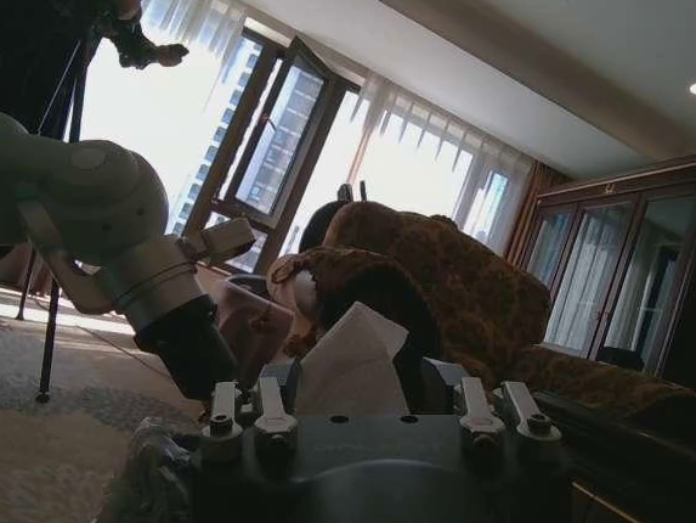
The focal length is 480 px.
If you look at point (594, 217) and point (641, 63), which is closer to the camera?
point (641, 63)

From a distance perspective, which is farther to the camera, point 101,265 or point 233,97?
point 233,97

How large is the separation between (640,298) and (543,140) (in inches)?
56.56

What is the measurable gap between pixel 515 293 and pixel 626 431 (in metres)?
1.342

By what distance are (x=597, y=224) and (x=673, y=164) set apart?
608 mm

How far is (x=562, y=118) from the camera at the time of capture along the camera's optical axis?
3.211 metres

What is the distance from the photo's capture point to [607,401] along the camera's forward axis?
4.350 ft

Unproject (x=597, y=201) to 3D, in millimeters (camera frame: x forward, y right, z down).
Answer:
(3299, 1719, -416)

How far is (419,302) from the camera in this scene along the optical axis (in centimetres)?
107.6

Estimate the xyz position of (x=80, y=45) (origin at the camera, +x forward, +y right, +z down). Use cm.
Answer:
(153.7, -87.8, -71.0)

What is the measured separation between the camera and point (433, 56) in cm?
311.1

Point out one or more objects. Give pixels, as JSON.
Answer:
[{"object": "paper", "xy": [348, 361]}]

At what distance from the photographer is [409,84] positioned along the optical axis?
11.814ft

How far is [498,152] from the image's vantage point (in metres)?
4.014

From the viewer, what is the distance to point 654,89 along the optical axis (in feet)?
9.657

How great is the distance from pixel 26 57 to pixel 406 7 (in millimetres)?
2072

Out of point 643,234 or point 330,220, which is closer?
point 330,220

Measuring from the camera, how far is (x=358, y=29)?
314.4 cm
